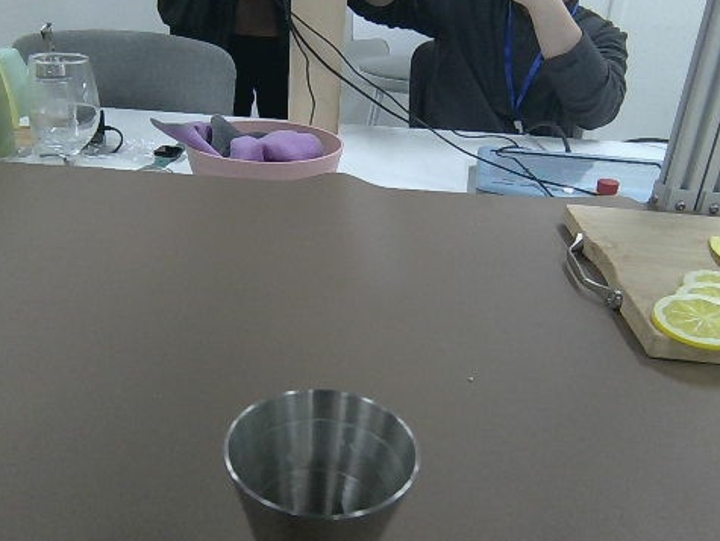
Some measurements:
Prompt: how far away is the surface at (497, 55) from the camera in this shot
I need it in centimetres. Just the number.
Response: 137.9

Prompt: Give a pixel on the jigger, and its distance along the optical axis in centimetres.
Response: (320, 490), 19.5 centimetres

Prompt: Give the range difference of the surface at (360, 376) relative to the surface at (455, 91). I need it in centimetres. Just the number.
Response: -102.5

